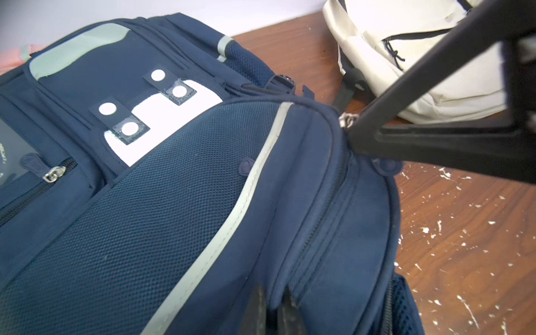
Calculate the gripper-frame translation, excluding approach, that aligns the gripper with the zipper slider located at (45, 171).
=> 181 mm to the left, then 20 mm up
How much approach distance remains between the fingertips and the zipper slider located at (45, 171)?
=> 75 mm
